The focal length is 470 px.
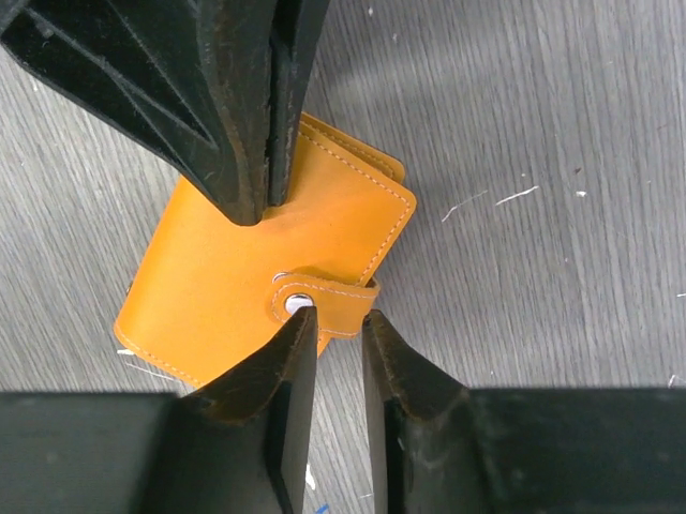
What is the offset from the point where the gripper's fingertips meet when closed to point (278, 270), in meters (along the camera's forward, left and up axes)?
(0.015, 0.021, 0.015)

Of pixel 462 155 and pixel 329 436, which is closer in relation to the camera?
pixel 462 155

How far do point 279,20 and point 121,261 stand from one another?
12.5cm

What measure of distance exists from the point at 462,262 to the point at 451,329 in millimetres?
29

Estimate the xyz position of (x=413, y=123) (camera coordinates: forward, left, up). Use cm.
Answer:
(17.1, -2.6, 4.9)

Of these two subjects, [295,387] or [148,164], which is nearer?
[295,387]

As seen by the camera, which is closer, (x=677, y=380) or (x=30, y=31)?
(x=30, y=31)

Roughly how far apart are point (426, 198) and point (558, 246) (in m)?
0.057

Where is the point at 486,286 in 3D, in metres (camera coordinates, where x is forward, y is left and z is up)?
(0.187, -0.058, -0.012)

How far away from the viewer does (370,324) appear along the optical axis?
0.126 meters

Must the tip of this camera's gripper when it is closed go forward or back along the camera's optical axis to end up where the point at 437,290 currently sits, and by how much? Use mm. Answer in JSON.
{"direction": "forward", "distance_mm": 38}

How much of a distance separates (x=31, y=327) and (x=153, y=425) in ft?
0.646

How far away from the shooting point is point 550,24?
16.2 cm

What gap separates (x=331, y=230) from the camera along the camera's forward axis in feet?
0.528

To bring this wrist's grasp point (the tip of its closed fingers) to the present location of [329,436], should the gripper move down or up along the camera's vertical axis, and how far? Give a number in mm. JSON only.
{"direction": "down", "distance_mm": 60}

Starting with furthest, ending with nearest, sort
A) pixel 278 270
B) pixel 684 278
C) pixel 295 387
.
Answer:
pixel 684 278 → pixel 278 270 → pixel 295 387

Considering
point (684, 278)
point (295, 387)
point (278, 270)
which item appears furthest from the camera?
point (684, 278)

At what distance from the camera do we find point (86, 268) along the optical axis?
186 millimetres

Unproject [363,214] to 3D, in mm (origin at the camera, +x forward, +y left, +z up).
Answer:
(160, -7, 15)

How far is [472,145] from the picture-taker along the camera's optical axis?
0.567ft

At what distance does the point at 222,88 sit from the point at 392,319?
12.5cm

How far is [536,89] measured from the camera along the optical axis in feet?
0.550

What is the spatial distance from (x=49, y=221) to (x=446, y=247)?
0.156 metres

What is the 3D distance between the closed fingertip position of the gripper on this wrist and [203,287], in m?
0.051

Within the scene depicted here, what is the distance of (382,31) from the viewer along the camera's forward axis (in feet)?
0.535

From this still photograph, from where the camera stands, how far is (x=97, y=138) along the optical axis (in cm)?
17.3

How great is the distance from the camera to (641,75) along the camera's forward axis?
166mm
